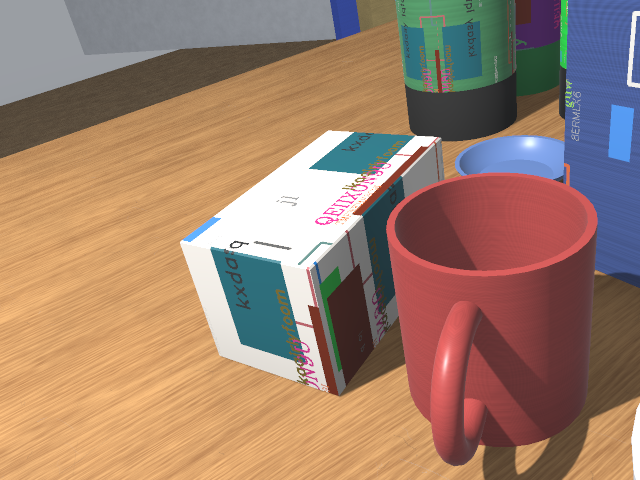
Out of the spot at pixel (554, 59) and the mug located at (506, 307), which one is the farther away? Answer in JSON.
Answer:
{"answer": "spot at pixel (554, 59)"}
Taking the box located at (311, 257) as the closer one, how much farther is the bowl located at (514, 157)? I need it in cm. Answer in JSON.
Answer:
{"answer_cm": 18.5}
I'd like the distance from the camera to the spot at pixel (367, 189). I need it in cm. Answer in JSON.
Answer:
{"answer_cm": 27.8}
